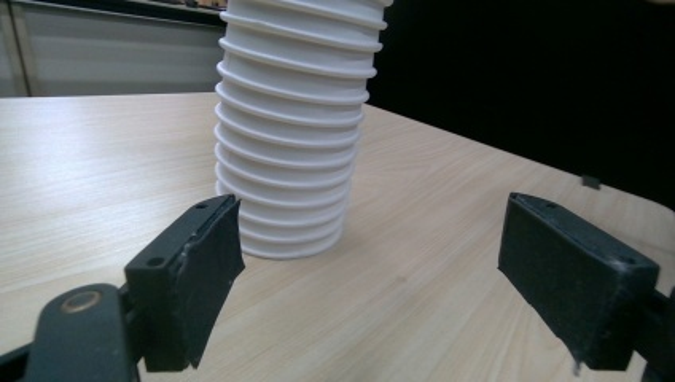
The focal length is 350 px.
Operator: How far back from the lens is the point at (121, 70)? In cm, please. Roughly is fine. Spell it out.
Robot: one hundred forty-two centimetres
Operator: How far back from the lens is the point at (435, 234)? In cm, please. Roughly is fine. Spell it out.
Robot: twenty-seven centimetres
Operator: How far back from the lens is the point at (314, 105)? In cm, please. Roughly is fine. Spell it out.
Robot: seventeen centimetres
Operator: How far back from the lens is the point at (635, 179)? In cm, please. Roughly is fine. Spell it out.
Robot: fifty-one centimetres
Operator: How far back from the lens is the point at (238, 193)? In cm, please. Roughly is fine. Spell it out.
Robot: twenty centimetres
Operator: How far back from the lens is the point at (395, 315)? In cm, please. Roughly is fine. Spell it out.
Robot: eighteen centimetres
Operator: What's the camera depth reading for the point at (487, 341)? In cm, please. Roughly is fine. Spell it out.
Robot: eighteen centimetres
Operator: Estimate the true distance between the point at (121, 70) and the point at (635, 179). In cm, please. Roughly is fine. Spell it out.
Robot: one hundred sixty-nine centimetres
